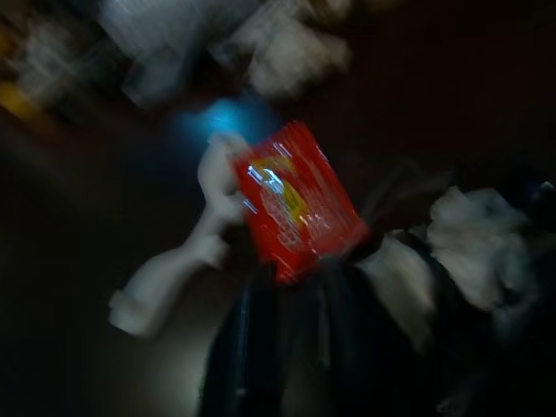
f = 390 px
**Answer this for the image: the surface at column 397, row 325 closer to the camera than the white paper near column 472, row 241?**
yes

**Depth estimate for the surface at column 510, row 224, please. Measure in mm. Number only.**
132

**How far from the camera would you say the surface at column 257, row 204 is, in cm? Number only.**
18.4

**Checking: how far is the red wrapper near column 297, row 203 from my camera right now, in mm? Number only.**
179

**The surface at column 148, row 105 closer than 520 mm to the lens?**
yes

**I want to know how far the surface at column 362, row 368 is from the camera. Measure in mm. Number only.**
70

